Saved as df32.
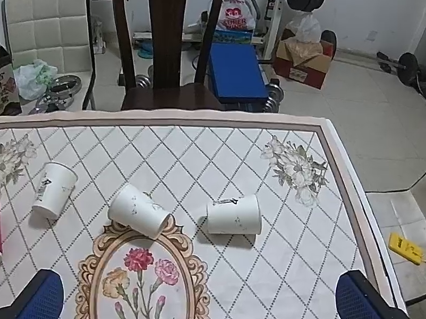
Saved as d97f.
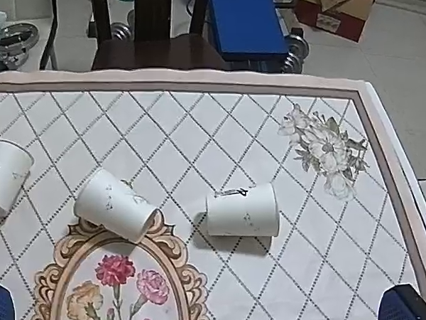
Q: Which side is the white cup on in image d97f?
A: left
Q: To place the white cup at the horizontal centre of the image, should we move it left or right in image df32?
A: right
